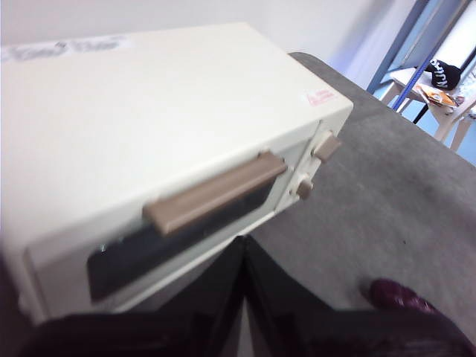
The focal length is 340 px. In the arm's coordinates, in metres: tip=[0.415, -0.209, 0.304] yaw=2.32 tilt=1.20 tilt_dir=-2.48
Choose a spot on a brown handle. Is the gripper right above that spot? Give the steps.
Brown handle: at (172, 213)
Where the gripper would land: (212, 348)
Gap right in the image ≈ -0.033 m
Gap up in the image ≈ 0.092 m
Image right, in the arm's axes = (cos(yaw), sin(yaw)) = (cos(2.32), sin(2.32)) = (-0.681, 0.732)
Image up, in the arm's axes = (-sin(yaw), cos(yaw)) = (-0.732, -0.681)
Move = gap right * image right + gap up * image up = -0.033 * (-0.681, 0.732) + 0.092 * (-0.732, -0.681) = (-0.045, -0.087) m
Goal = tip + move = (0.415, -0.209) + (-0.045, -0.087) = (0.370, -0.296) m
Distance to move = sqrt((-0.045)^2 + (-0.087)^2) = 0.098 m
Lined up (within 0.02 m)? 0.098 >= 0.02, so no
